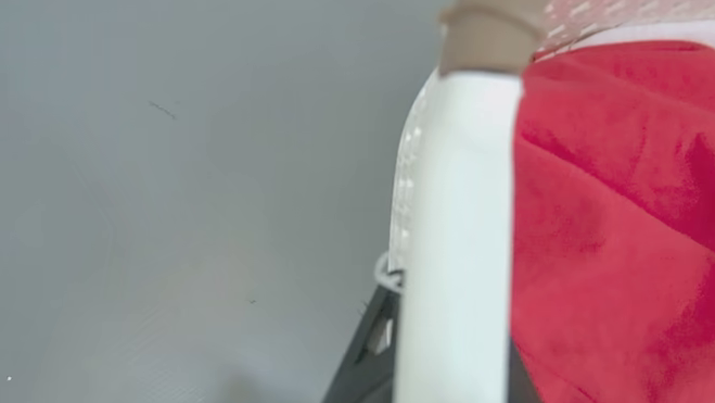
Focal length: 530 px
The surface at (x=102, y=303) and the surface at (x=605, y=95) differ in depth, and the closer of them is the surface at (x=605, y=95).
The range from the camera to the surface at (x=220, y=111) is three hundred sixty-four millimetres.
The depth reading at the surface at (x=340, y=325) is three hundred eighty-three millimetres.
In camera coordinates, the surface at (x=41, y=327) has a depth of three hundred fifty-eight millimetres.
